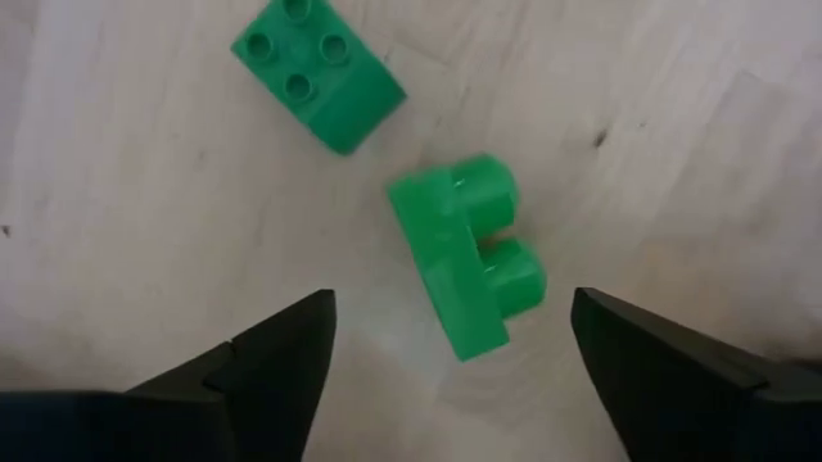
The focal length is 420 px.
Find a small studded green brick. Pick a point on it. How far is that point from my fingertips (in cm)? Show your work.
Where the fingertips would meet: at (453, 304), depth ~ 10.9 cm
Small studded green brick: at (298, 46), depth ~ 12.9 cm
Ahead = object depth - fingertip depth = 12.9 - 10.9 = 2.0 cm
Right of the fingertips ~ -4.6 cm
Down from the fingertips ~ -7.7 cm
Straight-line distance = sqrt(ahead**2 + right**2 + down**2) = sqrt(2.0**2 + (-4.6)**2 + (-7.7)**2) = 9.2 cm
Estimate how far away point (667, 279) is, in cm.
16.7
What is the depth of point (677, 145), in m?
0.156
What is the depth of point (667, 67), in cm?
15.1
